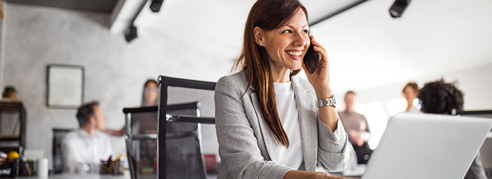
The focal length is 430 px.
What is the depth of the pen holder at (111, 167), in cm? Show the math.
Edge pixels: (100, 167), (123, 167)
Physical size ~ 15.7 cm
Size in pixels = 123 - 100 = 23 px
Depth = focal length * physical size / size in pixels = 430 * 15.7 / 23 = 293.5 cm
